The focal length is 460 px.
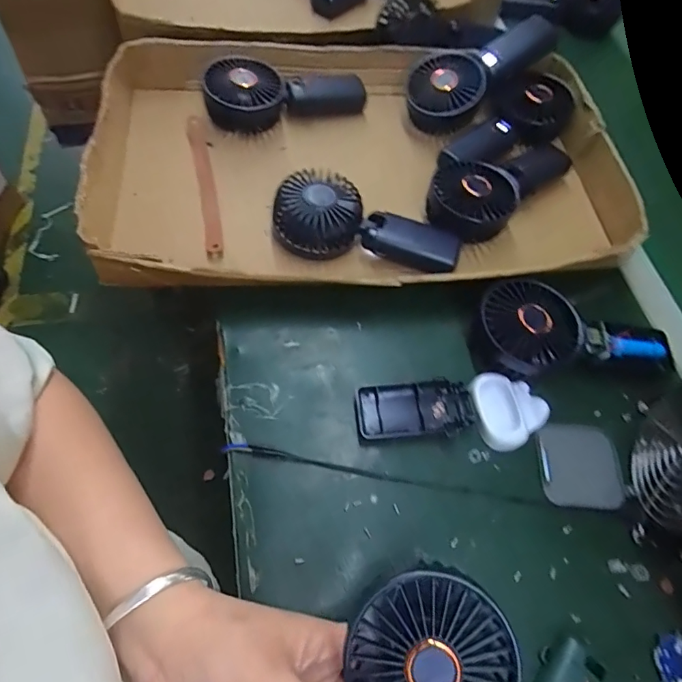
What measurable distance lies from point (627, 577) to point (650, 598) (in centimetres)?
1.9

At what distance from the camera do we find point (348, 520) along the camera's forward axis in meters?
0.34

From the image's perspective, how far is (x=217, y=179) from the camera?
19.60 inches

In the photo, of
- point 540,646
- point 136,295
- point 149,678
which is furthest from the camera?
point 136,295

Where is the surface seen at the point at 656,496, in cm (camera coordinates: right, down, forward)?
(23.2, 11.5, 33.9)

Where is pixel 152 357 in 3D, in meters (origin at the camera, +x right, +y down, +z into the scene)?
(-0.466, 0.040, 1.138)

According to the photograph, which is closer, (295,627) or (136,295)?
(295,627)

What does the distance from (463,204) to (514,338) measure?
0.487 ft

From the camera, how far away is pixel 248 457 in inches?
14.10

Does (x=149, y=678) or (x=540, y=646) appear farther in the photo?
(x=540, y=646)

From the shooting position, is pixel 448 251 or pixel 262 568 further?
pixel 448 251

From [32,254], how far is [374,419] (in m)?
1.26

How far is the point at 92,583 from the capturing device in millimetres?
266

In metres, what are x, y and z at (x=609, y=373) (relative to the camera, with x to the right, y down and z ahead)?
(0.238, 0.029, 0.409)

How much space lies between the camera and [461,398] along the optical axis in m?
0.39

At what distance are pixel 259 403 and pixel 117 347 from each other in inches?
36.33

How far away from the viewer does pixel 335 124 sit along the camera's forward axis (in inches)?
21.36

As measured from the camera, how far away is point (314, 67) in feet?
1.76

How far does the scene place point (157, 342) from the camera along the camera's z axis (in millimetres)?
1162

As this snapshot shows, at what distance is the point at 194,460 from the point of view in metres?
1.17

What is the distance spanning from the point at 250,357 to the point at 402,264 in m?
0.17

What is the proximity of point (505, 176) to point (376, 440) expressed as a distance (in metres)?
0.30

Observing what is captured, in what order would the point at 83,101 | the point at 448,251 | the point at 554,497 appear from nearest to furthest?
the point at 554,497 → the point at 448,251 → the point at 83,101
